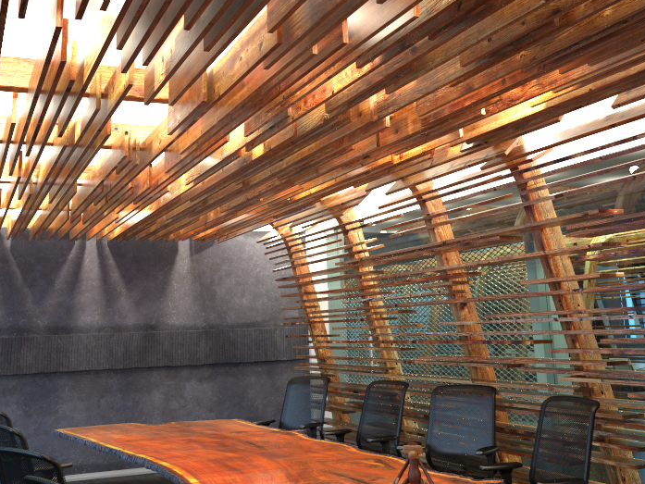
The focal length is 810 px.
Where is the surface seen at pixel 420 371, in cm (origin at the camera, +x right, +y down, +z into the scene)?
(112, 145, 956)

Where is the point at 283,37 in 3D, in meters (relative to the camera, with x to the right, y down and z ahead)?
(-0.17, -0.91, 3.53)

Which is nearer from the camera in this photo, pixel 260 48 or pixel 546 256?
pixel 260 48

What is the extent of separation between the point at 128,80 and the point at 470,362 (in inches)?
163

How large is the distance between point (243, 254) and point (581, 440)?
23.1 feet

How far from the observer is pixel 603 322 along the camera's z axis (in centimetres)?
684

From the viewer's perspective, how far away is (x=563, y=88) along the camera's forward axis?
4.30 metres

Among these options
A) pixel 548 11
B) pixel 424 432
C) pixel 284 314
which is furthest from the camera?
pixel 284 314

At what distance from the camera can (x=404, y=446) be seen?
4.85 m

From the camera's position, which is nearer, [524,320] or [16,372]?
[524,320]

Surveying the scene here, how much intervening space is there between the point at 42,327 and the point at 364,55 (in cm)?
791

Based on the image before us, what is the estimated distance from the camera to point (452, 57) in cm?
370

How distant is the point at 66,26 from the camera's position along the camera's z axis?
3558mm

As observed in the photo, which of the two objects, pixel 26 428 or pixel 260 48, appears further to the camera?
pixel 26 428

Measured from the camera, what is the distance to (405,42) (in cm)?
351

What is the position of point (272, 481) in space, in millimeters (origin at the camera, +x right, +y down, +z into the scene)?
(-302, 1433, 5176)

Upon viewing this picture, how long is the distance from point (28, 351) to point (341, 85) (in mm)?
7554

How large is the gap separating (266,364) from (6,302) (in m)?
3.52

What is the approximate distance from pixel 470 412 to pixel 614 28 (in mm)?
3920

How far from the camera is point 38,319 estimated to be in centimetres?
1043

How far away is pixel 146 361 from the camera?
10892 mm

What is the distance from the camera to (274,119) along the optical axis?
4.84 meters

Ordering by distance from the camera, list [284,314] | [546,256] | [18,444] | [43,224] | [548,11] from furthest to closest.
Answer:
[284,314] > [43,224] > [546,256] > [18,444] > [548,11]
